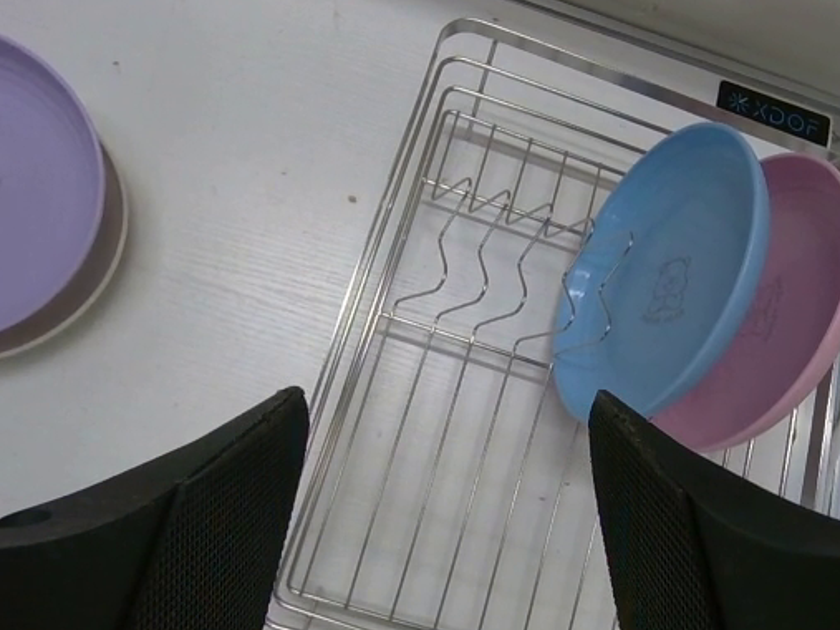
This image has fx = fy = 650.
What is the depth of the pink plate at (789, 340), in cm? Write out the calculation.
Real size ≈ 16.3 cm
Edge pixels: (722, 448), (838, 171)
Size in pixels = sqrt((838 - 722)^2 + (448 - 171)^2) = 300 px
Depth = focal length * real size / size in pixels = 650 * 16.3 / 300 = 35.3 cm
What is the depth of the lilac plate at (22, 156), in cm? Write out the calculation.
Real size ≈ 17.8 cm
Edge pixels: (24, 48), (24, 319)
Size in pixels = 319 - 48 = 271 px
Depth = focal length * real size / size in pixels = 650 * 17.8 / 271 = 42.7 cm
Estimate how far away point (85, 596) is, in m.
0.065
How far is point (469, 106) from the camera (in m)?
0.526
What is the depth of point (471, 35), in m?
0.542
